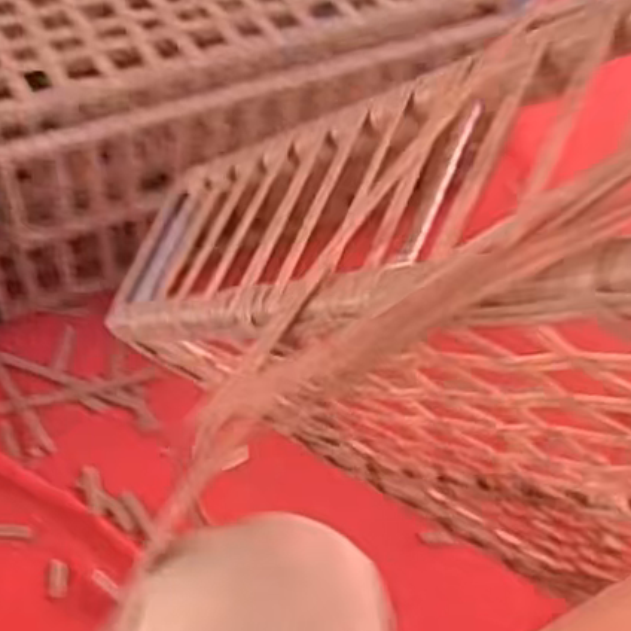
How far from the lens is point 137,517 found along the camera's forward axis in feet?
3.32

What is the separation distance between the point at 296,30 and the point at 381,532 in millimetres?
515

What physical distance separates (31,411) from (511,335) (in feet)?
2.54

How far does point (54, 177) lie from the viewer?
934 mm

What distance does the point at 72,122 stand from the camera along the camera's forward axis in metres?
0.92

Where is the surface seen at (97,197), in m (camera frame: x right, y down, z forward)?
(-0.215, -0.116, 0.977)

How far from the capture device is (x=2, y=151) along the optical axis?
88.5cm

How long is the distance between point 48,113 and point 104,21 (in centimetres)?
11.6

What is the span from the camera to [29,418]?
1.06 m

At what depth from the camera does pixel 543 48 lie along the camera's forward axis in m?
0.44

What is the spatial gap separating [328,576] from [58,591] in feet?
1.79

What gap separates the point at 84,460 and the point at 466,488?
48.7cm

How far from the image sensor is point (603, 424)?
45.5cm

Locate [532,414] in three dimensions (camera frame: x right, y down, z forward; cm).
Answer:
(9.8, 4.6, 48.2)

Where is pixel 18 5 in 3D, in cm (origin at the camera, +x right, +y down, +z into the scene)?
(-29.0, -30.3, 96.5)

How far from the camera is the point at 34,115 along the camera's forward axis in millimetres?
900

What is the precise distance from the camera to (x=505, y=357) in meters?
0.42

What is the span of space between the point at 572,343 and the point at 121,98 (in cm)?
64.0
